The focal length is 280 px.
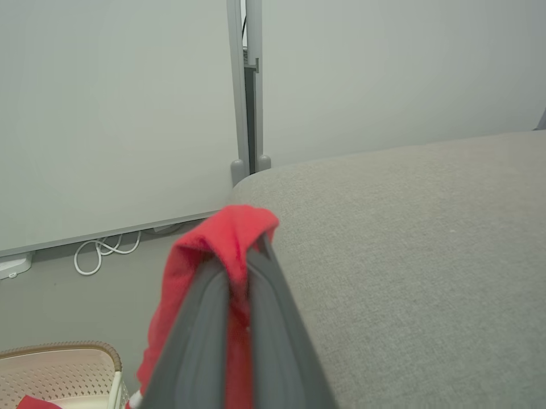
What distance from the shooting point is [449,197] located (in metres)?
0.387

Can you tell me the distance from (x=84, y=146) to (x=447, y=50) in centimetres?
101.9

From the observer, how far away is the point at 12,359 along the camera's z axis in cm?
40.0

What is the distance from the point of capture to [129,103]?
2.050 ft

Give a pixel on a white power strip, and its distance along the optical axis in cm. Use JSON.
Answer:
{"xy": [12, 264], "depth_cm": 72.3}

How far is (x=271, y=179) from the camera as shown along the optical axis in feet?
1.557

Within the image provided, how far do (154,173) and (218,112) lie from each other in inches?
9.54

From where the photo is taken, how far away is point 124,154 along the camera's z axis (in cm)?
68.3

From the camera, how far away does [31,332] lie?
0.589 metres

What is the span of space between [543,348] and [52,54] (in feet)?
2.795

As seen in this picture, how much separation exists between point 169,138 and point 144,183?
15.0cm

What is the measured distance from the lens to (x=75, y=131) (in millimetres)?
615

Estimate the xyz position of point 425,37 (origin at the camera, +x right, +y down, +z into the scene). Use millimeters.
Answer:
(408, -450, 772)

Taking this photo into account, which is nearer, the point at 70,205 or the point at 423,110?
the point at 70,205

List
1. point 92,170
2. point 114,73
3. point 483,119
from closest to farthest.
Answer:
1. point 114,73
2. point 92,170
3. point 483,119

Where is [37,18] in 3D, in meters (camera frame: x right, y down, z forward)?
(-0.468, -0.374, 0.482)

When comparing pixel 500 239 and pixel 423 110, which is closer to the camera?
pixel 500 239

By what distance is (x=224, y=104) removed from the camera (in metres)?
0.705
